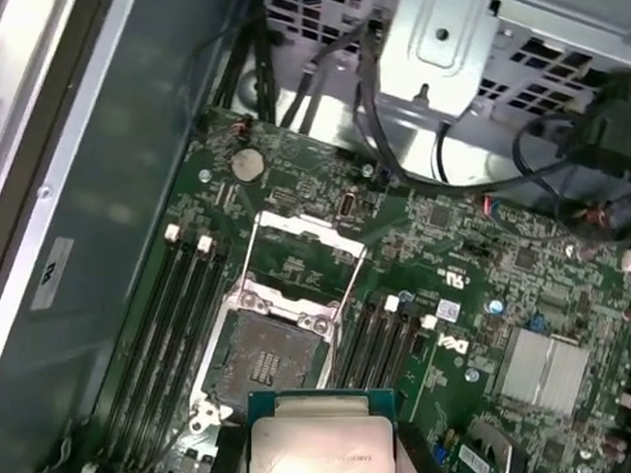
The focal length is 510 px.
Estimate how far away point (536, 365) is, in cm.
29.9
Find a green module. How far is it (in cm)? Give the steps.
Pixel: (299, 271)
Opposite edges: (139, 282), (606, 432)
Span in the image = √((606 - 139)² + (432 - 282)²) = 490 px
Actual span ≈ 29.8 cm
Distance from the camera = focal length × actual span / span in the image = 510 × 29.8 / 490 = 31.0 cm
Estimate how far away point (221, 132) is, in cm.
31.6
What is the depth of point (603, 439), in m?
0.305
